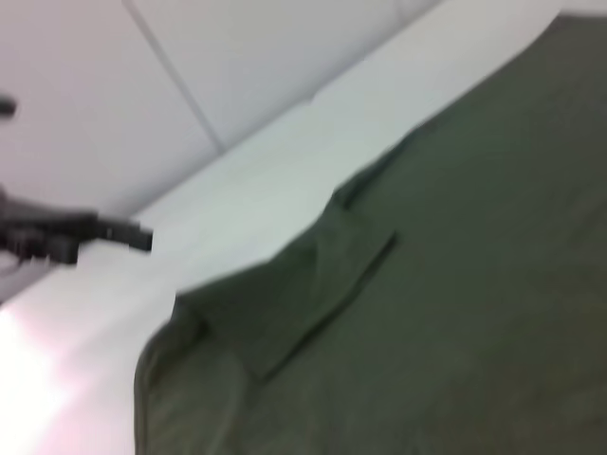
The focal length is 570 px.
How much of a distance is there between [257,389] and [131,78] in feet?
1.784

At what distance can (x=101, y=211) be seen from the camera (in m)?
0.866

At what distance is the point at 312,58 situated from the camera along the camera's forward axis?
3.101 ft

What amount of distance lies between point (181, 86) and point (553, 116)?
525mm

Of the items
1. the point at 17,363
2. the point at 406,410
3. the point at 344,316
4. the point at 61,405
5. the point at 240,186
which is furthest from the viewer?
the point at 240,186

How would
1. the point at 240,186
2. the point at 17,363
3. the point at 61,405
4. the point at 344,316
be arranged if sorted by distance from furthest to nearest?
the point at 240,186 > the point at 17,363 > the point at 61,405 > the point at 344,316

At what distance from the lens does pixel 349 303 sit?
1.602 ft

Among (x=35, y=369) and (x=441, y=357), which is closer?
(x=441, y=357)

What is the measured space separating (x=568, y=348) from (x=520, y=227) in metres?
0.131

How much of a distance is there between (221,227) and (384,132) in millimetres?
237

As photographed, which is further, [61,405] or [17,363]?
[17,363]

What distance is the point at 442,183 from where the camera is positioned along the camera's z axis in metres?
0.571

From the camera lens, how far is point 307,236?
1.907 feet

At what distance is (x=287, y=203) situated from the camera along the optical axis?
0.688 metres

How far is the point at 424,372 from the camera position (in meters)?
0.398

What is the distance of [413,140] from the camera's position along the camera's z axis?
0.668 metres

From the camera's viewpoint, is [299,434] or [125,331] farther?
[125,331]

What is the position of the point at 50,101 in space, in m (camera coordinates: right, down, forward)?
(-0.350, -0.172, 0.785)

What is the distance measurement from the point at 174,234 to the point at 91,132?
0.208m

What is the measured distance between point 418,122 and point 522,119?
0.445ft

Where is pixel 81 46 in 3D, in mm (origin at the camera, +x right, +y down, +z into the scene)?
(-306, -244, 778)

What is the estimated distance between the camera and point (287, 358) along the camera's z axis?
0.468m

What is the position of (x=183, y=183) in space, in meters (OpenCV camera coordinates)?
(-0.194, -0.070, 0.888)
